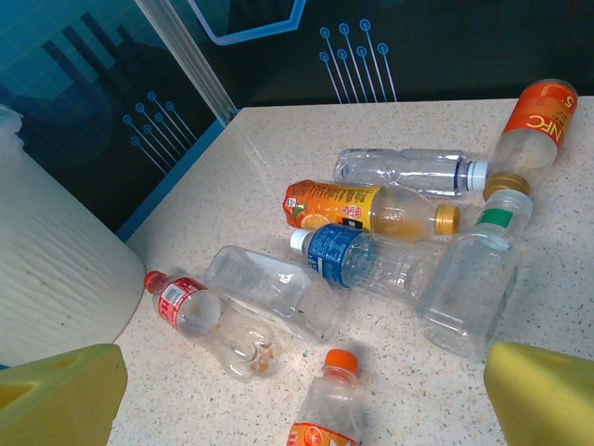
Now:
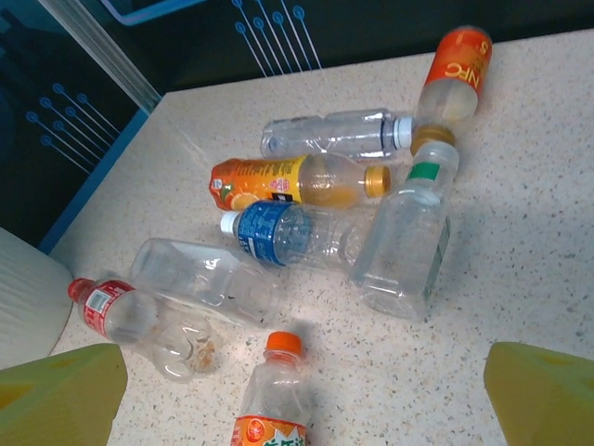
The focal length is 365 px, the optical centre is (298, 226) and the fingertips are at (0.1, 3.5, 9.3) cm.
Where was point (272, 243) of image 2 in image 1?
[340, 266]
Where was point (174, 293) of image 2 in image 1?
[244, 298]
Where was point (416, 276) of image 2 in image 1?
[480, 318]
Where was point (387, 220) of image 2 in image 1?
[453, 259]
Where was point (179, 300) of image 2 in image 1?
[246, 305]
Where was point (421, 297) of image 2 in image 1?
[483, 338]
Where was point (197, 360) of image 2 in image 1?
[258, 363]
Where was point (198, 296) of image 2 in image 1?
[270, 306]
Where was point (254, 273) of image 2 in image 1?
[322, 292]
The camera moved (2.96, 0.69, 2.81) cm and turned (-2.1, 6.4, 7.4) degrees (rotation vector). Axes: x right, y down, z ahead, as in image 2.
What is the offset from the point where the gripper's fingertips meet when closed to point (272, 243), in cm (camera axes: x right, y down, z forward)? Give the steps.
Match in image 1: (340, 266)
Lens distortion: small
Without the rotation = (340, 266) rotated by (2.1, -6.4, -7.4) degrees = (303, 249)
Parallax in x = 303 − 272 = 31 px
Pixels from centre = 303 − 298 = 5 px
Depth = (focal length × move right − pixels from centre × move ahead) ÷ parallax = (365 × 2.96 − 5 × 2.81) ÷ 31 = (1080.4 − 14.05) ÷ 31 = 1066.35 ÷ 31 = 34.4 cm
Right of the camera = (x − centre x) × depth ÷ focal length = (272 − 298) × 34.4 ÷ 365 = -2.5 cm
Down from the camera = (y − centre y) × depth ÷ focal length = (243 − 226) × 34.4 ÷ 365 = 1.6 cm
From the fingertips = (right, down, depth) − fingertips = (-2.5, 1.6, 34.4) − (0.1, 3.5, 9.3) = (-2.6, -1.9, 25.1) cm
Between the fingers? no
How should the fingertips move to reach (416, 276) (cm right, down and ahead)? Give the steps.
Match in image 1: (480, 318)
Lens distortion: small, but the parallax is too slight for a reliable depth
Depth by eye ≈ 26.8 cm
Right of the camera = (x − centre x) × depth ÷ focal length = (416 − 298) × 26.8 ÷ 365 = 8.7 cm
Down from the camera = (y − centre y) × depth ÷ focal length = (276 − 226) × 26.8 ÷ 365 = 3.7 cm
From the fingertips = (right, down, depth) − fingertips = (8.7, 3.7, 26.8) − (0.1, 3.5, 9.3) = (8.6, 0.2, 17.5) cm
Between the fingers? no
